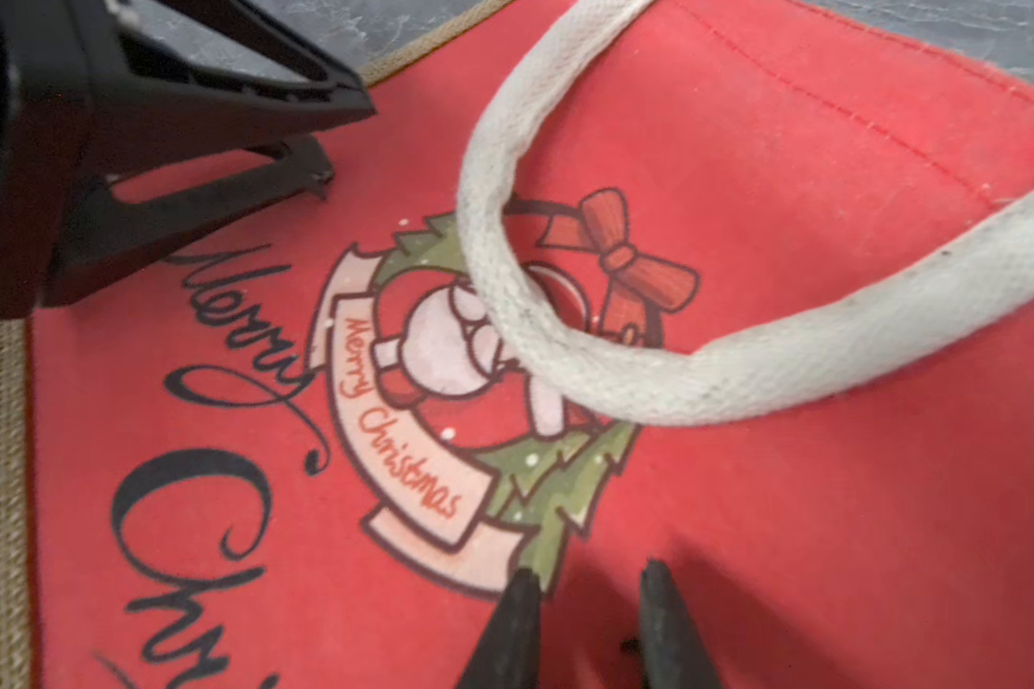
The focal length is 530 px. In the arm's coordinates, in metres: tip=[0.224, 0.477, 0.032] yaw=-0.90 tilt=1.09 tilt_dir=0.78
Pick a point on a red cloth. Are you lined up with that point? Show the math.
Red cloth: pixel (961, 550)
Where the gripper would land if lowered straight down: (595, 610)
Error right in the image ~ 0.067 m
Error up in the image ~ 0.008 m
Image right, in the arm's axes = (cos(yaw), sin(yaw)) = (cos(-0.90), sin(-0.90)) = (0.622, -0.783)
Image up, in the arm's axes = (-sin(yaw), cos(yaw)) = (0.783, 0.622)
Move = error right * image right + error up * image up = 0.067 * (0.622, -0.783) + 0.008 * (0.783, 0.622) = (0.048, -0.047) m
Target = tip + move = (0.224, 0.477) + (0.048, -0.047) = (0.272, 0.430) m
Length of the move = sqrt(0.048**2 + (-0.047)**2) = 0.067 m
Lined up (within 0.02 m)? 0.067 >= 0.02, so no
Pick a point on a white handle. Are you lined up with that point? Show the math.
White handle: pixel (799, 359)
Where the gripper would land if lowered straight down: (595, 610)
Error right in the image ~ 0.045 m
Error up in the image ~ 0.042 m
Image right, in the arm's axes = (cos(yaw), sin(yaw)) = (cos(-0.90), sin(-0.90)) = (0.622, -0.783)
Image up, in the arm's axes = (-sin(yaw), cos(yaw)) = (0.783, 0.622)
Move = error right * image right + error up * image up = 0.045 * (0.622, -0.783) + 0.042 * (0.783, 0.622) = (0.061, -0.009) m
Target = tip + move = (0.224, 0.477) + (0.061, -0.009) = (0.285, 0.468) m
Length of the move = sqrt(0.061**2 + (-0.009)**2) = 0.062 m
Lined up (within 0.02 m)? 0.062 >= 0.02, so no
